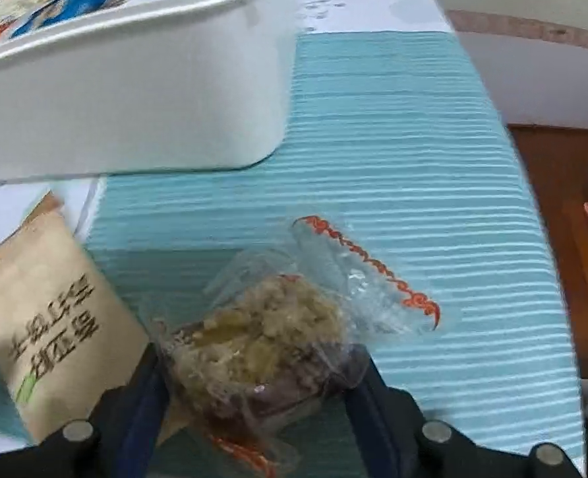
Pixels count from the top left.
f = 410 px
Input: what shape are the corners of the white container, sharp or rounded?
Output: rounded
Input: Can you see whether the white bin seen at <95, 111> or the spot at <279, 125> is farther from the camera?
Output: Between the white bin seen at <95, 111> and the spot at <279, 125>, the object deeper in the scene is the spot at <279, 125>.
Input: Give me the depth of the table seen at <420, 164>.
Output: The estimated depth of the table seen at <420, 164> from the camera is 16.6 cm.
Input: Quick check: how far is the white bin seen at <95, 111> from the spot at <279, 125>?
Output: As the crow flies, the white bin seen at <95, 111> to the spot at <279, 125> is 7.4 cm.
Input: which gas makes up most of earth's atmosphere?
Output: nitrogen
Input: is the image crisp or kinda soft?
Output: a bit soft
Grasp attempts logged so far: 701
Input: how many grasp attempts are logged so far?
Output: 701 attempts
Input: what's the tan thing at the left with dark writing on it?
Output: It looks like a paper packet or pouch.
